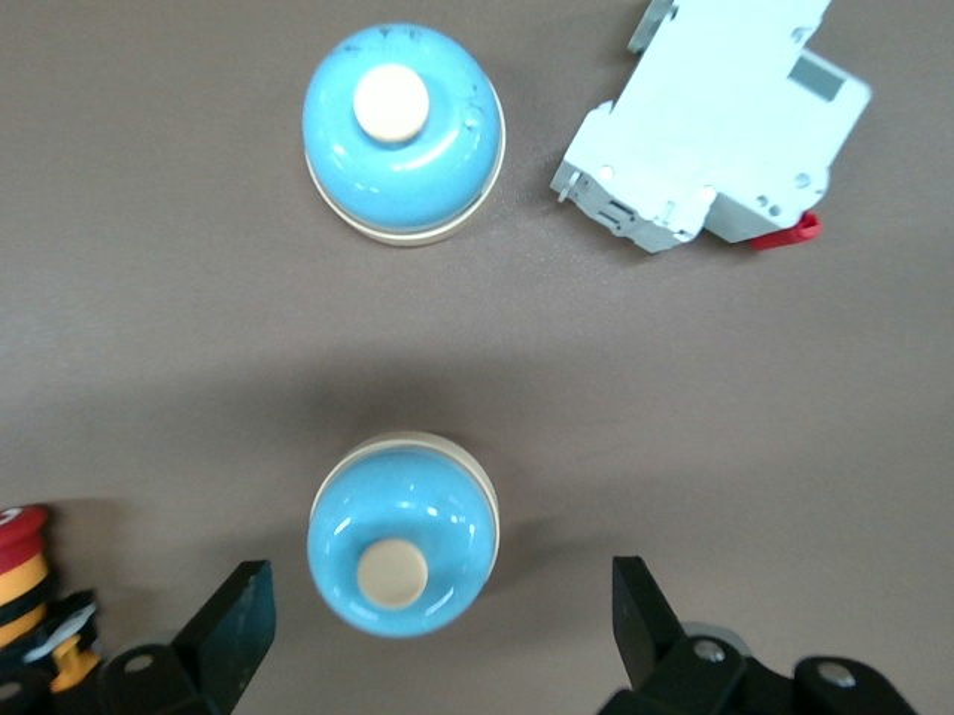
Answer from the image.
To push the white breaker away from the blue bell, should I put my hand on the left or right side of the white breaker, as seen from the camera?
left

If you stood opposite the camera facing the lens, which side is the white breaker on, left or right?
left

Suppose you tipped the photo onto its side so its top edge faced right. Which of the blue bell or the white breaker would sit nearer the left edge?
the blue bell

